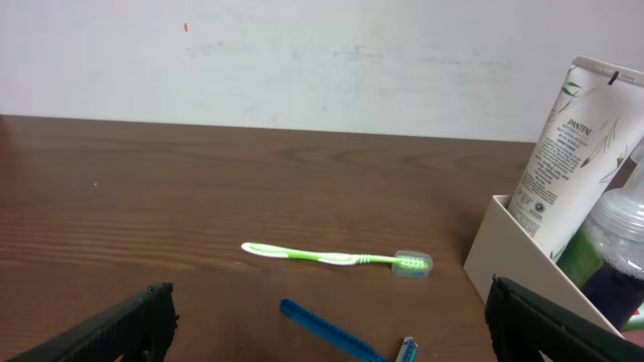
Nudging the tube sideways with fingers on its left side in the camera's view: away from the gripper or toward the gripper?
(a) away from the gripper (b) toward the gripper
a
If this photo were mirrored left to right, would the tube end up on the left half?
(a) yes (b) no
a
